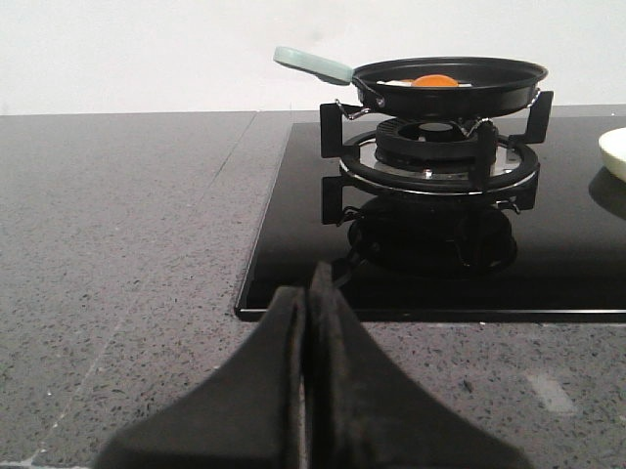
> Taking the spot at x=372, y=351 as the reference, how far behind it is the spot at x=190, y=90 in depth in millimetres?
617 millimetres
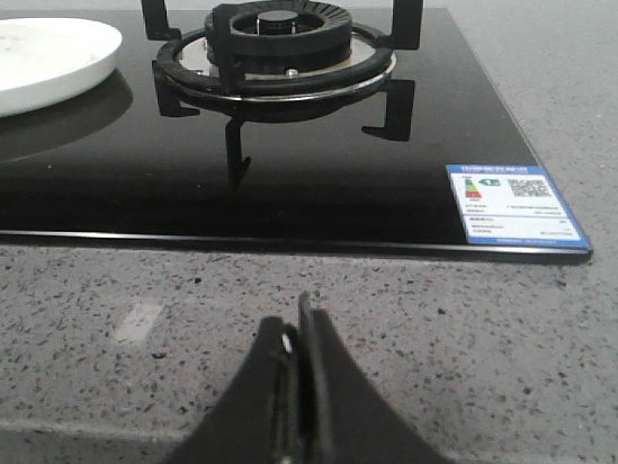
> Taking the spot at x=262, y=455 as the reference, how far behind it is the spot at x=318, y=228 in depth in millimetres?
168 millimetres
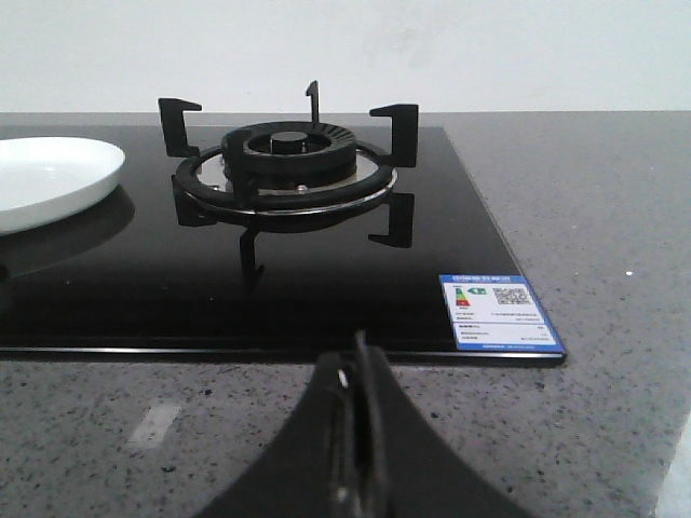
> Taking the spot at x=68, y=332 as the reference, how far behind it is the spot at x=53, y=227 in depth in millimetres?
103 millimetres
